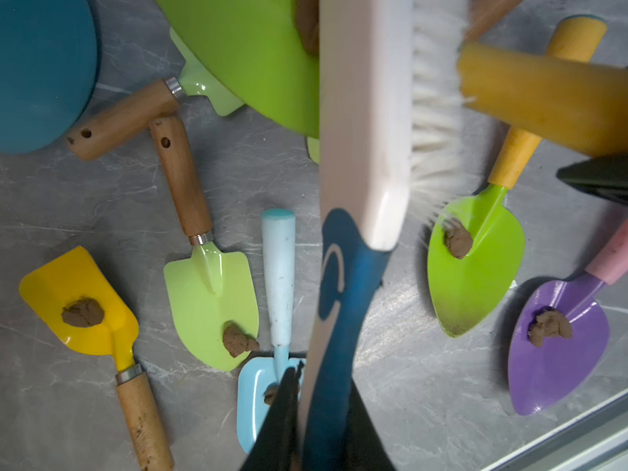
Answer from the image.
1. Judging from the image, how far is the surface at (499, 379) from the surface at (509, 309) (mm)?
Straight line: 57 mm.
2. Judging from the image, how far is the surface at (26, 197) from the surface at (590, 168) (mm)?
Straight line: 366 mm.
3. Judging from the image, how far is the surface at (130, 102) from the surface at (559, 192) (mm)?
Straight line: 328 mm.
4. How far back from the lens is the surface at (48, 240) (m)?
Maybe 0.233 m.
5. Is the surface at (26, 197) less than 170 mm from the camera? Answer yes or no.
No
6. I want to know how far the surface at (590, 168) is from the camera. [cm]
Approximately 8.1 cm.
